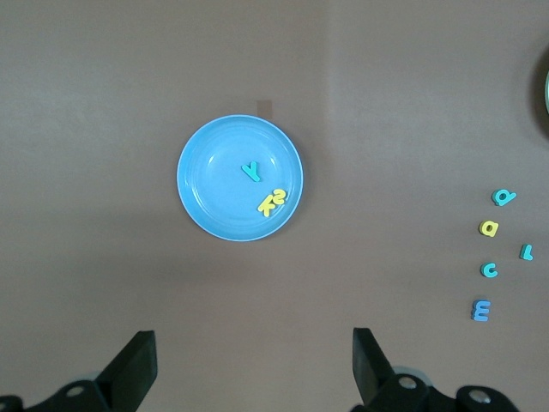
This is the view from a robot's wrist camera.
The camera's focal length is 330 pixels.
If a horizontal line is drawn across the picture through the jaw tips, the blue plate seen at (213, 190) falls above it.
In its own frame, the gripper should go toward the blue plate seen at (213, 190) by 0.095 m to the left and 0.059 m up.
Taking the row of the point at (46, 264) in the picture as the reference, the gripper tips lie below it.
